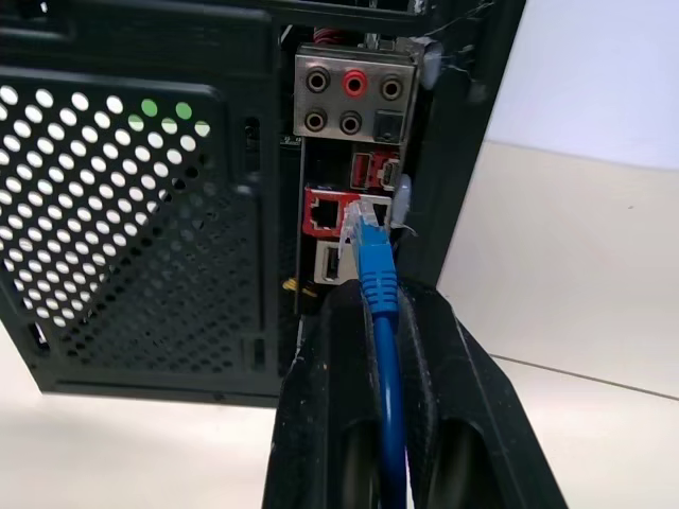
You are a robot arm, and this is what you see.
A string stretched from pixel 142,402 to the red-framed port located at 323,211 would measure 15.7cm.
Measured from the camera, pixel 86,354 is 19.5cm away.
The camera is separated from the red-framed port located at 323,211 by 15.2cm.
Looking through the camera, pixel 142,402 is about 22.5cm away.
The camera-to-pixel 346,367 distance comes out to 6.4cm.
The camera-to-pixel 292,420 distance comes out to 6.0cm.
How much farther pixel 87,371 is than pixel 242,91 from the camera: 7.8cm.
